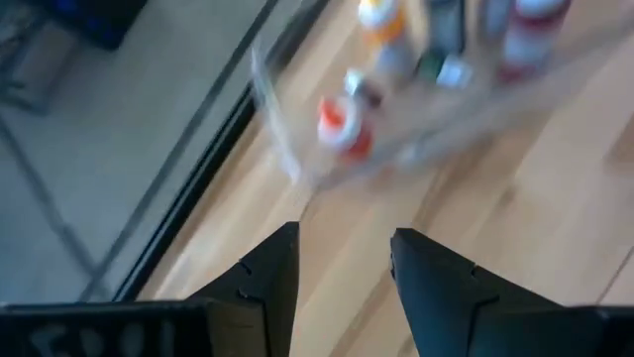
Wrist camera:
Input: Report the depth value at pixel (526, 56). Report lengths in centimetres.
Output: 23.6 cm.
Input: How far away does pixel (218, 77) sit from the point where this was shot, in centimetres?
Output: 170.3 cm.
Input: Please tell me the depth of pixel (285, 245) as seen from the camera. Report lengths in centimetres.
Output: 8.4 cm.
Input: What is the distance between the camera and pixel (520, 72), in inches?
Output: 10.6 in.
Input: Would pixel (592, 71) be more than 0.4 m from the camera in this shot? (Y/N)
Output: N.
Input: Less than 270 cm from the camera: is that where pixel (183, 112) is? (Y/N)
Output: Y.
